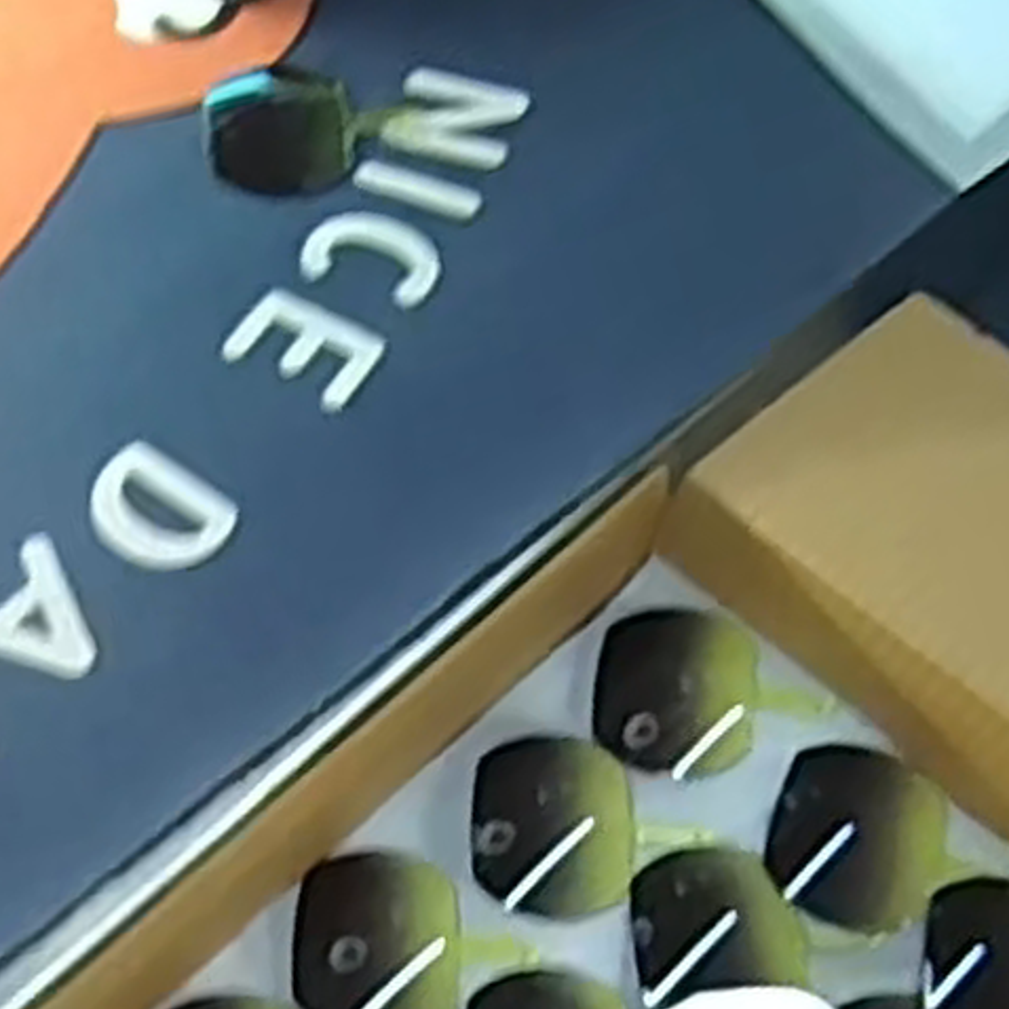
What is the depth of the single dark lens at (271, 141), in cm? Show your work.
Opposite edges: (203, 132), (358, 132)
True span ≈ 5.3 cm
Span in the image = 358 − 203 = 155 px
Focal length ≈ 1630 px
Distance = focal length × true span ÷ span in the image = 1630 × 5.3 ÷ 155 = 55.7 cm
